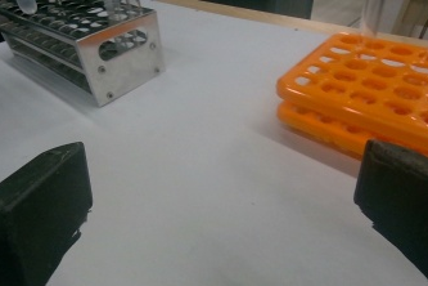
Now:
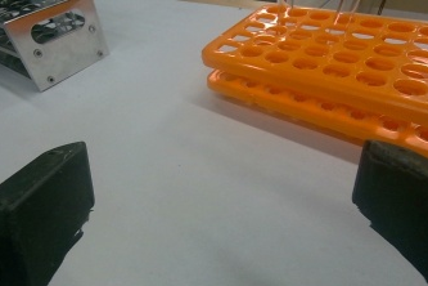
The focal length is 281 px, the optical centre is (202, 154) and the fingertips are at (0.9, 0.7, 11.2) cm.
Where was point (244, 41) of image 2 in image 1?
[319, 73]
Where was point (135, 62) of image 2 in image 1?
[193, 81]
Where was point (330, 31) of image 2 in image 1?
[416, 68]
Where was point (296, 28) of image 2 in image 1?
[374, 63]
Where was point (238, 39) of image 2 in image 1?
[312, 70]
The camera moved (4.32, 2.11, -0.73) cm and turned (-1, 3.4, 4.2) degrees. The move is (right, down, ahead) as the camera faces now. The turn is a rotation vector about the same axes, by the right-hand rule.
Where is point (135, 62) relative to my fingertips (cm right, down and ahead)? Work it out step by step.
In image 1: (193, 81)
Lens distortion: small
With the camera's turn undone = (193, 81) rotated by (1, -3.4, -4.2) degrees = (171, 77)
Shift in x = 171 − 135 = 36 px
Pixels from centre = 171 − 202 = -31 px
Depth = (focal length × move right − pixels from centre × move ahead) ÷ shift = (281 × 4.32 − (-31) × (-0.73)) ÷ 36 = (1213.92 − 22.63) ÷ 36 = 1191.29 ÷ 36 = 33.1 cm
Right of the camera = (x − centre x) × depth ÷ focal length = (135 − 202) × 33.1 ÷ 281 = -7.9 cm
Down from the camera = (y − centre y) × depth ÷ focal length = (62 − 154) × 33.1 ÷ 281 = -10.8 cm
Offset = (right, down, depth) − fingertips = (-7.9, -10.8, 33.1) − (0.9, 0.7, 11.2) = (-8.8, -11.5, 21.9) cm
Between the fingers? no
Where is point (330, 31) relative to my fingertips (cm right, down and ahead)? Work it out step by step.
In image 1: (416, 68)
Lens distortion: small
With the camera's turn undone = (416, 68) rotated by (1, -3.4, -4.2) degrees = (385, 52)
Shift in x = 385 − 330 = 55 px
Pixels from centre = 385 − 202 = 183 px
Depth = (focal length × move right − pixels from centre × move ahead) ÷ shift = (281 × 4.32 − 183 × (-0.73)) ÷ 55 = (1213.92 − (-133.59)) ÷ 55 = 1347.51 ÷ 55 = 24.5 cm
Right of the camera ≈ 11.3 cm
Down from the camera ≈ -10.8 cm
Offset = (right, down, depth) − fingertips = (11.3, -10.8, 24.5) − (0.9, 0.7, 11.2) = (10.4, -11.5, 13.3) cm
Between the fingers? no
